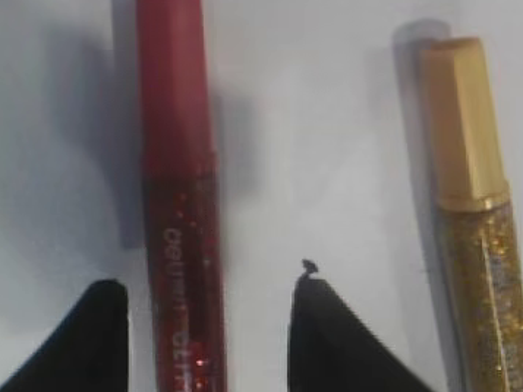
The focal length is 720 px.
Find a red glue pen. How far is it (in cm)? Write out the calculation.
Location: (182, 202)
Edges: (148, 257), (219, 253)
Apparent size = √((219 - 148)² + (257 - 253)²) = 71 px
Actual size ≈ 1.3 cm
Distance = focal length · actual size / apparent size = 720 · 1.3 / 71 = 13.2 cm
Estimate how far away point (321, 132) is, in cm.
14.3
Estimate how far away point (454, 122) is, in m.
0.14
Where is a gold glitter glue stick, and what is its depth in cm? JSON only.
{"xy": [478, 225], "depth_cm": 14.0}
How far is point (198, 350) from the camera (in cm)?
13.4
